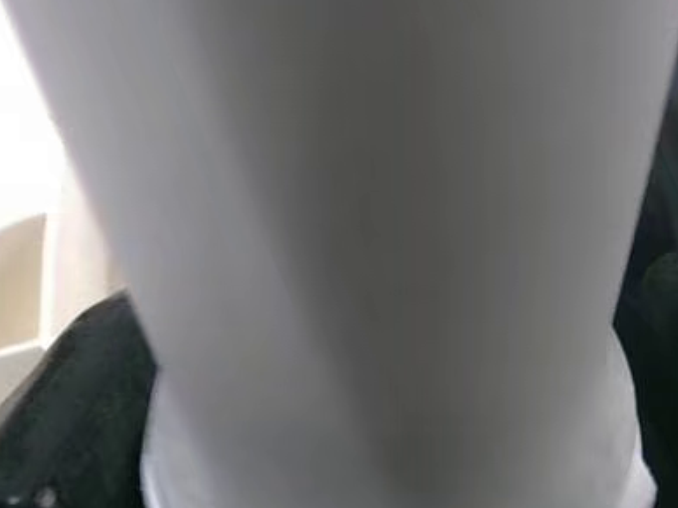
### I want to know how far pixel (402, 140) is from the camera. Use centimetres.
It's 4 centimetres away.

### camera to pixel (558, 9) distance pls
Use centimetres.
Somewhere near 4 centimetres.

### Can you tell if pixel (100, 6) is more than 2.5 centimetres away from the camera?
Yep

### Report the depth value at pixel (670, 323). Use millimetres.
Around 75 millimetres.

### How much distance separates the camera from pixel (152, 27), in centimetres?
Pixel (152, 27) sits about 4 centimetres away.

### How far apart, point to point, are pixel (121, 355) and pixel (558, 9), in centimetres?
Around 5 centimetres, point to point.

